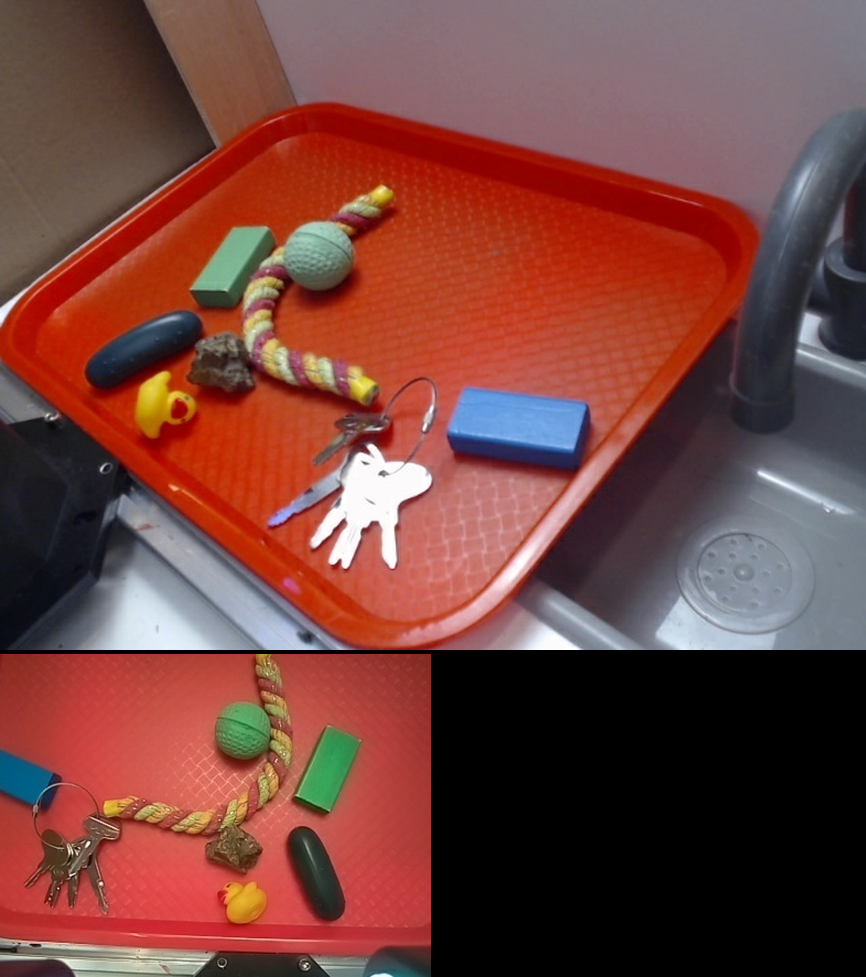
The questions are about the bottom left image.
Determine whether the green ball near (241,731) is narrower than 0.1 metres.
Yes
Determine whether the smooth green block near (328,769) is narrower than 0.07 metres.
Yes
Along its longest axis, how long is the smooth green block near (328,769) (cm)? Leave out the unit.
6.4
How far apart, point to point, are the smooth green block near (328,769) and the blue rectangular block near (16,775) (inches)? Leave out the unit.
9.5
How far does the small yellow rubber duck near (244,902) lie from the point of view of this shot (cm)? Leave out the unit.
26.4
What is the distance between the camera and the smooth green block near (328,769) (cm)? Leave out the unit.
27.3
